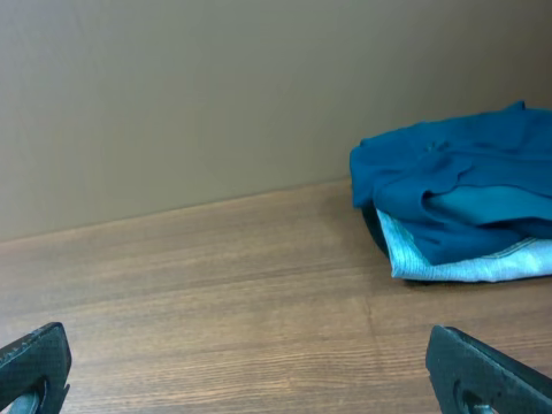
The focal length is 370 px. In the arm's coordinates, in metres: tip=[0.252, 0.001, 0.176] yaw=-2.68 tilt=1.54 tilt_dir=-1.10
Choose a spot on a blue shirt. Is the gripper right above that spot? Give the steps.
Blue shirt: at (478, 173)
Going straight down, the gripper lands: below the picture
Gap right in the picture: about 0.199 m
Gap up in the picture: about 0.275 m
Picture right, in the arm's axes = (cos(yaw), sin(yaw)) = (cos(-2.68), sin(-2.68)) = (-0.895, -0.445)
Picture up, in the arm's axes = (-sin(yaw), cos(yaw)) = (0.445, -0.895)
Move = gap right * picture right + gap up * picture up = 0.199 * (-0.895, -0.445) + 0.275 * (0.445, -0.895) = (-0.056, -0.335) m
New position = tip + move = (0.252, 0.001) + (-0.056, -0.335) = (0.196, -0.334) m
Distance to move = sqrt((-0.056)^2 + (-0.335)^2) = 0.340 m
Lined up (within 0.02 m)? 0.340 >= 0.02, so no
